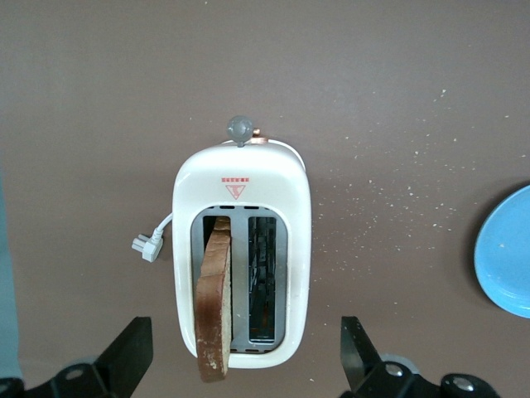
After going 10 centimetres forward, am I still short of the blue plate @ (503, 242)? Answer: yes
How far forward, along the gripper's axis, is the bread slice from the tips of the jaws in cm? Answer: 6.4 centimetres along the approach axis.
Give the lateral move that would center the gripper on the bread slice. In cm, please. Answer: Something like 2.9 centimetres left.
